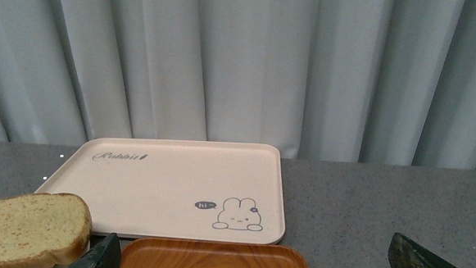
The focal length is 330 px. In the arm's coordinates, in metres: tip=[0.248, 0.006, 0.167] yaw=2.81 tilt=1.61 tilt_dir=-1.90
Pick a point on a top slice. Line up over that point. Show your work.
Top slice: pixel (20, 233)
Going straight down, the gripper lands: below the picture
Gap right in the picture ≈ -0.218 m
Gap up in the picture ≈ 0.183 m
Picture right, in the arm's axes = (cos(yaw), sin(yaw)) = (cos(2.81), sin(2.81)) = (-0.946, 0.326)
Picture up, in the arm's axes = (-sin(yaw), cos(yaw)) = (-0.326, -0.946)
Move = gap right * picture right + gap up * picture up = -0.218 * (-0.946, 0.326) + 0.183 * (-0.326, -0.946) = (0.147, -0.244) m
Target = tip + move = (0.248, 0.006) + (0.147, -0.244) = (0.395, -0.238) m
Distance to move = sqrt(0.147^2 + (-0.244)^2) = 0.285 m
Lined up before the move (within 0.02 m)? 0.285 >= 0.02, so no
